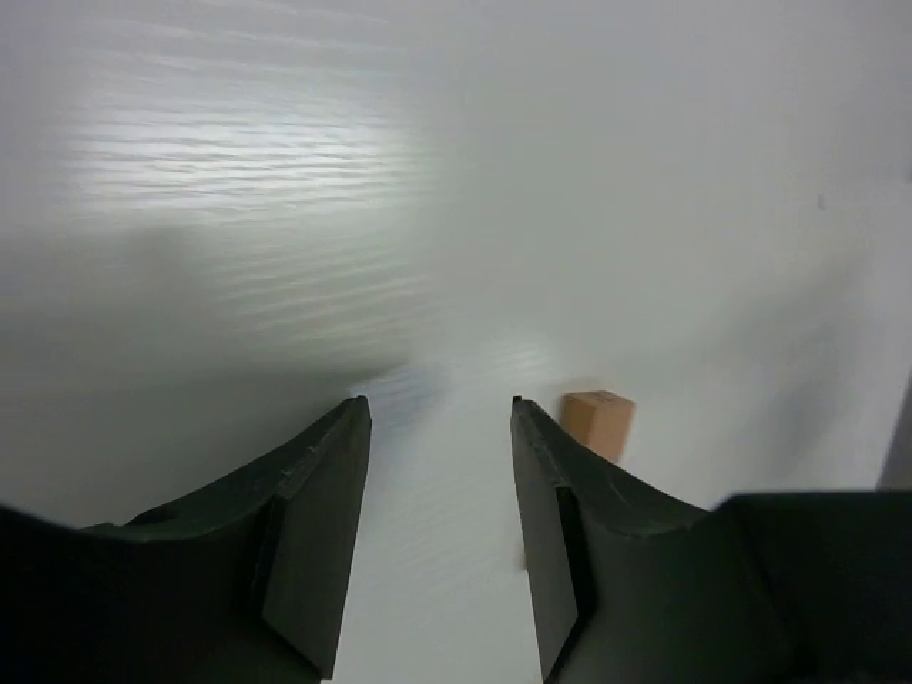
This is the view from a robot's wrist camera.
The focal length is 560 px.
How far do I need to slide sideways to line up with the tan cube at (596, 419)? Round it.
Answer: Looks like 5 centimetres to the right.
